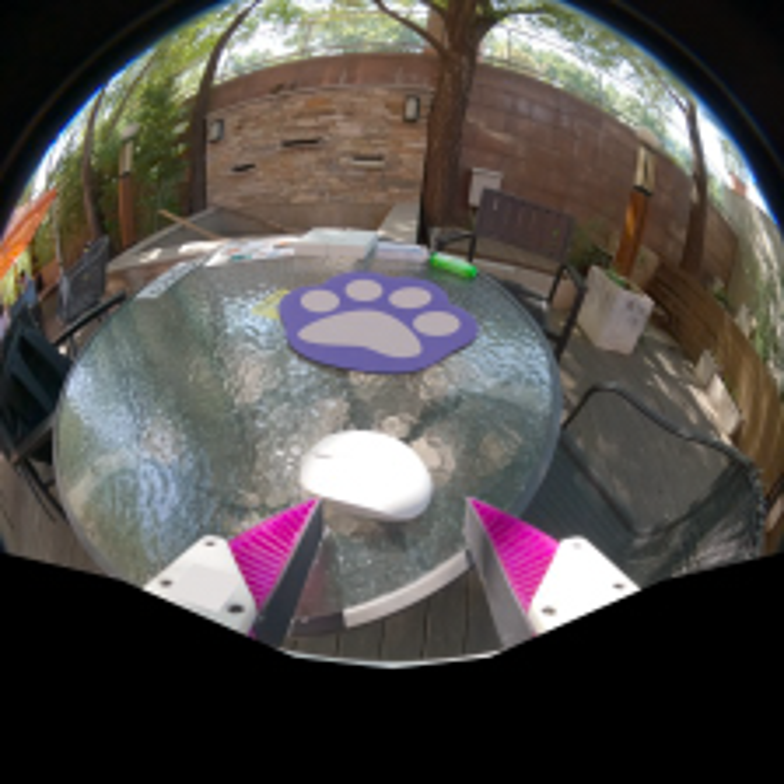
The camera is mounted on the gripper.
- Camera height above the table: 210 millimeters
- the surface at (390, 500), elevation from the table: 27 millimeters
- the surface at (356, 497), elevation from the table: 27 millimeters
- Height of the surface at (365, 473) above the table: 29 millimeters
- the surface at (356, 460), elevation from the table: 29 millimeters
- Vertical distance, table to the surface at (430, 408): 0 millimeters
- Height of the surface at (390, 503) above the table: 26 millimeters
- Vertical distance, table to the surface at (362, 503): 26 millimeters
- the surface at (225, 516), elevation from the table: 0 millimeters
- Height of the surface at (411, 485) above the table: 26 millimeters
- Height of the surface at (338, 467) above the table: 27 millimeters
